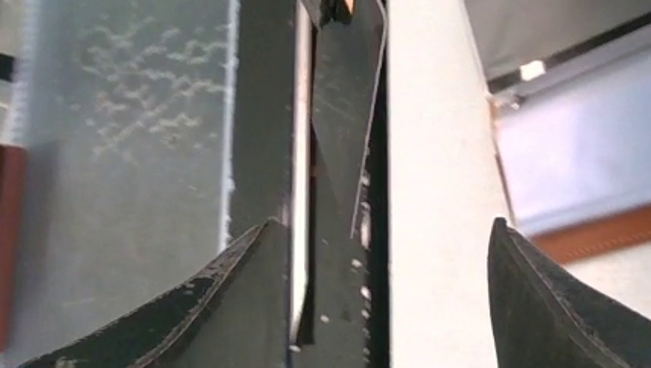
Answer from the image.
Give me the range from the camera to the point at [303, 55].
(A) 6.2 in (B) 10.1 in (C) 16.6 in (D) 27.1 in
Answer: C
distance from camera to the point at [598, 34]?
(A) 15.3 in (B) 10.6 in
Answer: B
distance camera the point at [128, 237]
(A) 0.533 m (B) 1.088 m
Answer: A
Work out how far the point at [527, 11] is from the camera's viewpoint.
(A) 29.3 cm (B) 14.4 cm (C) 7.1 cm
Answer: A
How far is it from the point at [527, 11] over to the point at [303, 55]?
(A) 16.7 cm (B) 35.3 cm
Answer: A
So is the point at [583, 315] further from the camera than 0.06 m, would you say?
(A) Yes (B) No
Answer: A
